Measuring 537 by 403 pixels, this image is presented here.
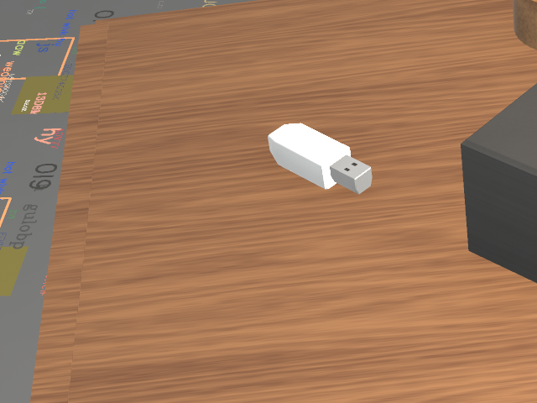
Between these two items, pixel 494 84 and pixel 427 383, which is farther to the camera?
pixel 494 84

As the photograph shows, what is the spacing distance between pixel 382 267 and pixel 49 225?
50.6 centimetres

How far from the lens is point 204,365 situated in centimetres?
49.3

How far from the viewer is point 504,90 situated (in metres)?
0.583

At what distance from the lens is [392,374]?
1.572 feet

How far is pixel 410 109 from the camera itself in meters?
0.582

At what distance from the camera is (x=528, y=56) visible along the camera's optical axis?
598 millimetres

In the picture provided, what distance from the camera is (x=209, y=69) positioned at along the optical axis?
619mm

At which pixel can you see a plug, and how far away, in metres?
(318, 158), 0.548 metres

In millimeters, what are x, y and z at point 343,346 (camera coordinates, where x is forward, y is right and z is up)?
(491, 23, -43)

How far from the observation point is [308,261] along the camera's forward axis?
0.524 m

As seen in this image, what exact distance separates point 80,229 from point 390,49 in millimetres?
142

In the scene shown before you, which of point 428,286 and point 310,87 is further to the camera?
point 310,87

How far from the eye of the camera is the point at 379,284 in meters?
0.511

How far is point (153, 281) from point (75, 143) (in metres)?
0.087

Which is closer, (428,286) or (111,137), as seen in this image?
(428,286)

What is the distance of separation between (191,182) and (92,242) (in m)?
0.042

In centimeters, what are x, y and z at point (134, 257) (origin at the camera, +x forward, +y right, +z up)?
(53.7, -4.4, -1.8)
